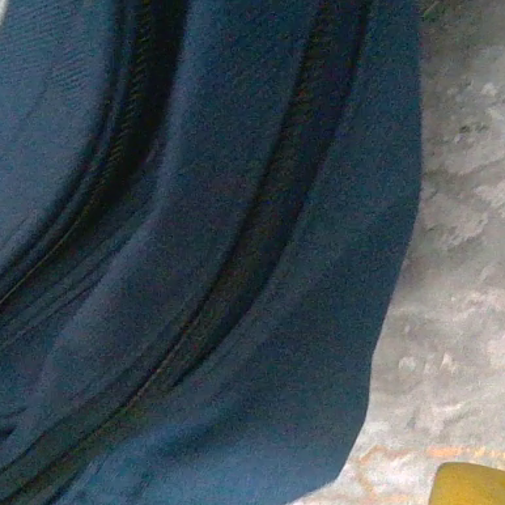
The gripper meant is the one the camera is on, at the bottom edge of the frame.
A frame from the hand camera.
### The bag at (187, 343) relative to the end effector axis, up/down, as seen from the wrist camera? Tell me briefly.
Around 26 mm up, I think.

### Distance the end effector must still advance to draw even with the bag? Tell me briefly.
10 mm in the pointing direction.

